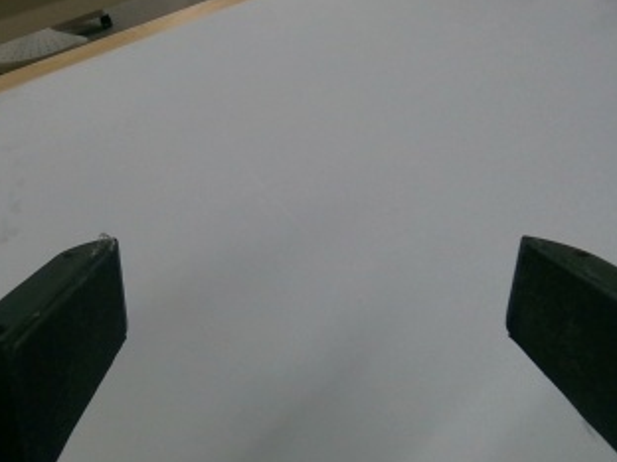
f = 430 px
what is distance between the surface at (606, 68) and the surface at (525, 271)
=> ~28 centimetres
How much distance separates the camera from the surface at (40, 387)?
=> ~6 centimetres
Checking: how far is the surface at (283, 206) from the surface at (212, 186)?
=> ~5 centimetres
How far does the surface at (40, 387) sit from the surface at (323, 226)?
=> ~17 centimetres
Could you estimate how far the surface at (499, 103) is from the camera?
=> ~28 centimetres
